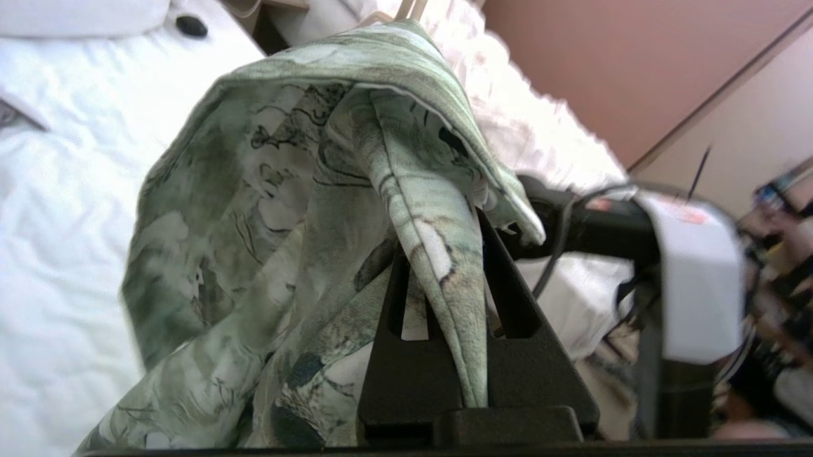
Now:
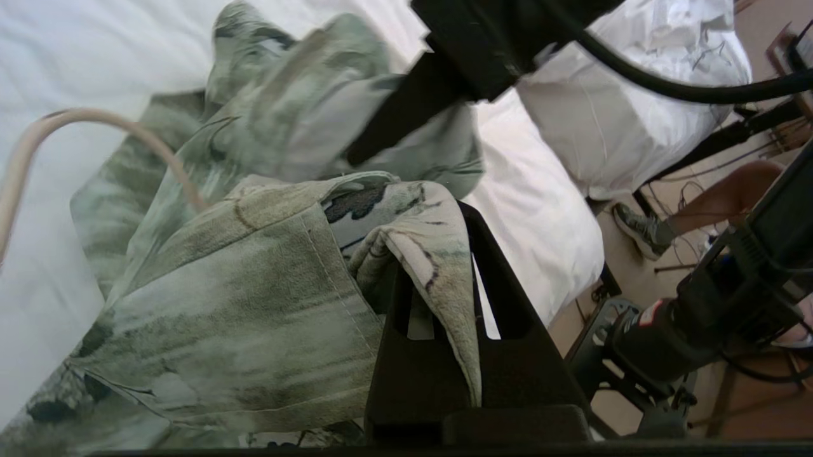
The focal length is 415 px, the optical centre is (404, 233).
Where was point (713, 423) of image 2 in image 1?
out of view
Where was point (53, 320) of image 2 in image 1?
out of view
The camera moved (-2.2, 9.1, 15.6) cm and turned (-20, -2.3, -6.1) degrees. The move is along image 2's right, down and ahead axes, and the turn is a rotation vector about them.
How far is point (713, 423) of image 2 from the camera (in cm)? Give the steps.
In image 1: out of view, so can't triangulate
Estimated depth ≈ 156.6 cm
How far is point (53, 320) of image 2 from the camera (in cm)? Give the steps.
In image 1: out of view, so can't triangulate
Estimated depth ≈ 26.3 cm
